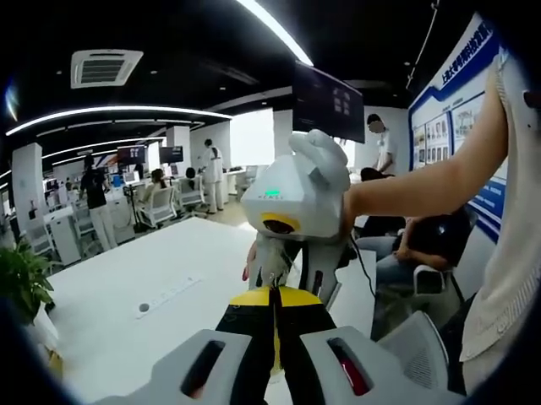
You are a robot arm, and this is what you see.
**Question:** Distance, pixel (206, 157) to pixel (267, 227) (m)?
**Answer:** 3.74 m

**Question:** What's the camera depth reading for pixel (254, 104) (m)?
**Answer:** 4.77 m

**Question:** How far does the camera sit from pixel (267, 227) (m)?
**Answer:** 0.13 m

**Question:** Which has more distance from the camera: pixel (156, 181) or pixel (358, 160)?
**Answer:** Pixel (358, 160)

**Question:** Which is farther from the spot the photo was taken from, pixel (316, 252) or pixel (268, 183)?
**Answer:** Pixel (316, 252)

